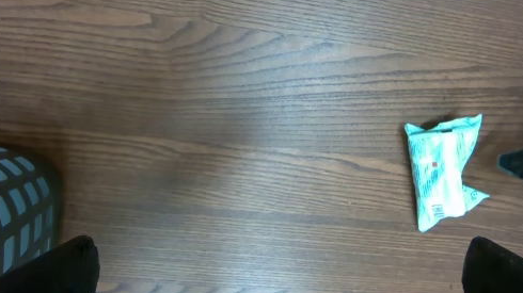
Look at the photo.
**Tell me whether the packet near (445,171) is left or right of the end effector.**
Right

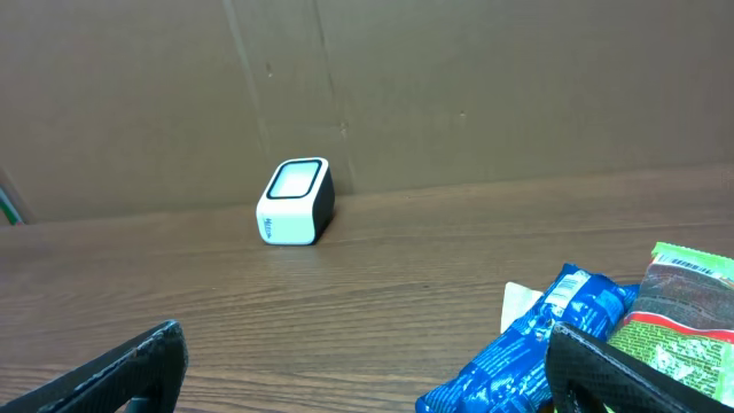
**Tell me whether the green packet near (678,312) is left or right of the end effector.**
Right

